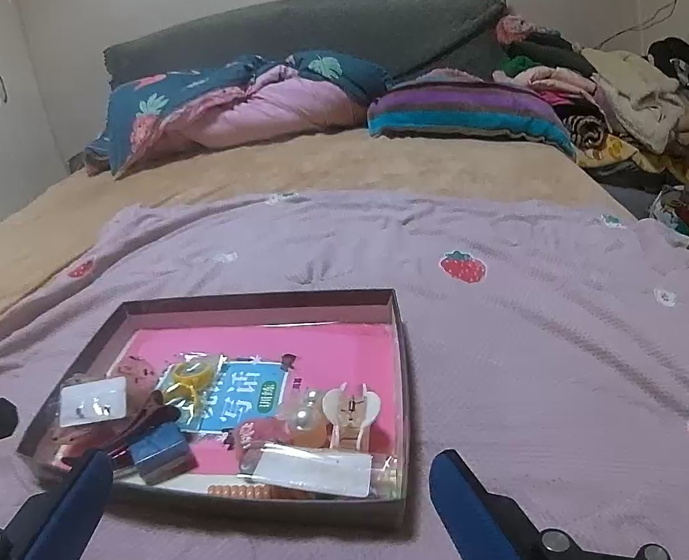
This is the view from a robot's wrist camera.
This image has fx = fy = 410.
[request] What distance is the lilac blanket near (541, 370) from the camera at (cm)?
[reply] 32.9 cm
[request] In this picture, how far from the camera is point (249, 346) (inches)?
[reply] 15.4 in
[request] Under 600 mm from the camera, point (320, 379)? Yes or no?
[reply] yes
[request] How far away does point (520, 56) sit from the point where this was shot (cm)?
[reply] 148.0 cm
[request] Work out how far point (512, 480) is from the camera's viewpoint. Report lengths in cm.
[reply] 24.2 cm
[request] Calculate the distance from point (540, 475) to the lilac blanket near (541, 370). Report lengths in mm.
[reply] 108 mm
